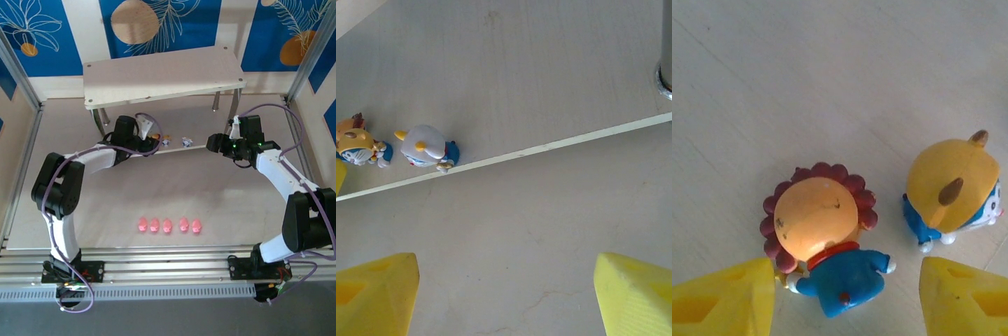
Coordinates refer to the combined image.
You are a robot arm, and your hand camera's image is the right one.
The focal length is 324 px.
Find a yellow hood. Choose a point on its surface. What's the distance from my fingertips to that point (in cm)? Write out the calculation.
Where the fingertips would meet: at (847, 274), depth ≈ 9.4 cm
Yellow hood: at (952, 192), depth ≈ 8.7 cm
Forward = object depth - fingertip depth = 8.7 - 9.4 = -0.7 cm
Right of the fingertips ≈ 2.8 cm
Down from the fingertips ≈ -2.5 cm
Straight-line distance = sqrt(forward^2 + right^2 + down^2) = sqrt((-0.7)^2 + 2.8^2 + (-2.5)^2) = 3.8 cm
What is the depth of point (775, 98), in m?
0.142
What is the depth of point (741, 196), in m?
0.120
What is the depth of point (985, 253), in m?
0.123
